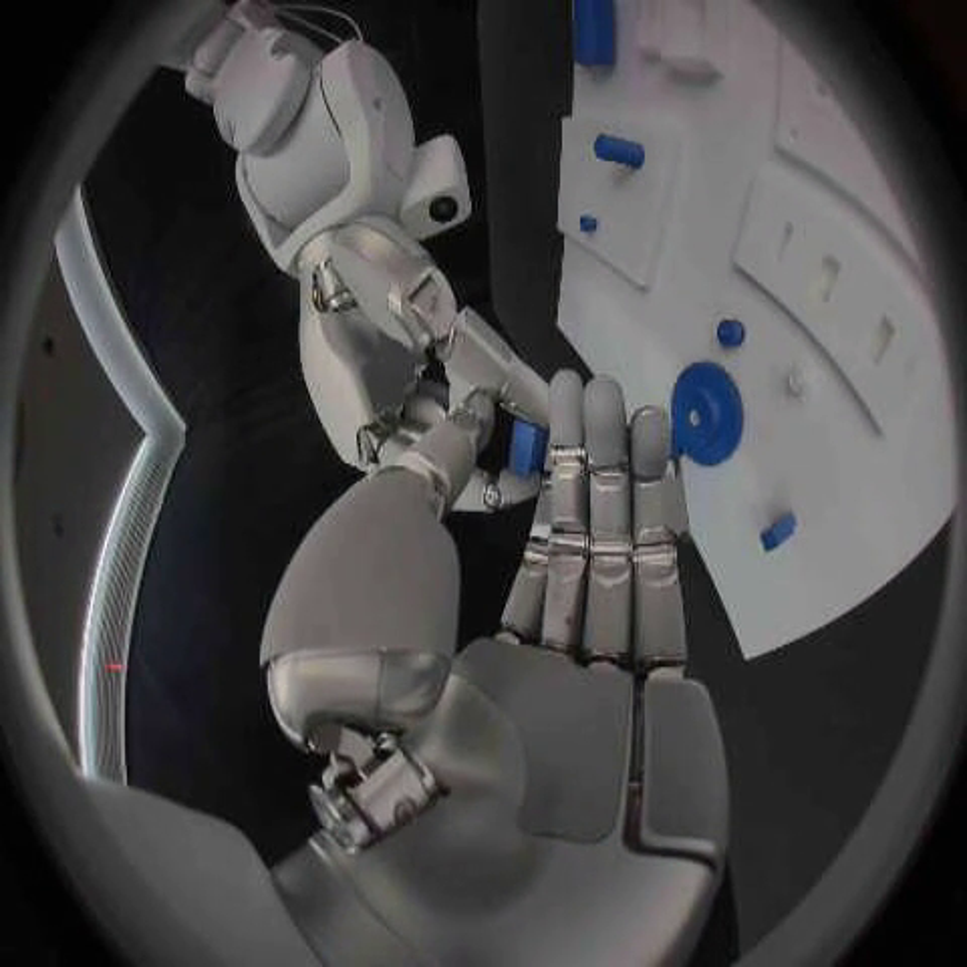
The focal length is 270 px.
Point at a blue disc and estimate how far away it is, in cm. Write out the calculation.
Position in the image: (706, 401)
Edge pixels: (707, 363), (707, 464)
Span in pixels = 464 - 363 = 101 px
Real span ≈ 5.5 cm
Depth = focal length × real span / span in pixels = 270 × 5.5 / 101 = 14.7 cm
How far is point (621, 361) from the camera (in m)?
0.25
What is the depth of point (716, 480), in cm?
16.0
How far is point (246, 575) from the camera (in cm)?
61.6
